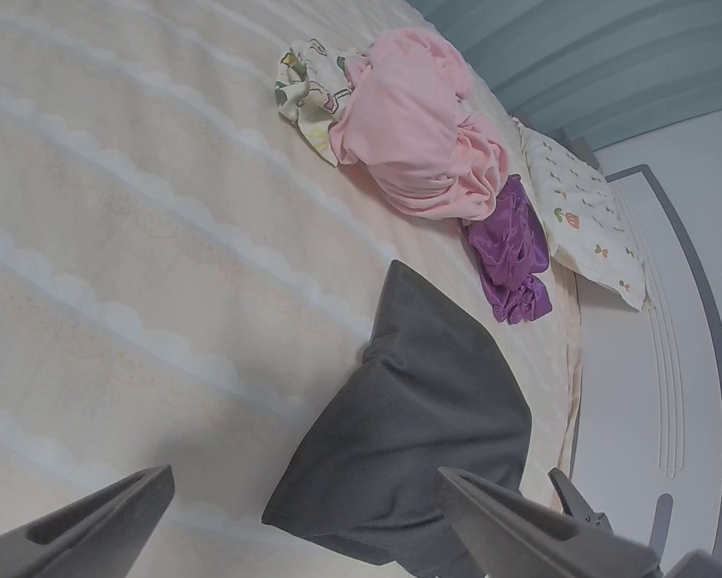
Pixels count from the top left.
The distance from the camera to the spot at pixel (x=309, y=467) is 14.0 centimetres.
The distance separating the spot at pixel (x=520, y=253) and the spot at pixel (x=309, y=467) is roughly 35.3 centimetres.
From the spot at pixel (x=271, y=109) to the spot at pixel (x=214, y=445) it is 25.3 centimetres.
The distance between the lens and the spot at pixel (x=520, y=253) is 35.8 centimetres.
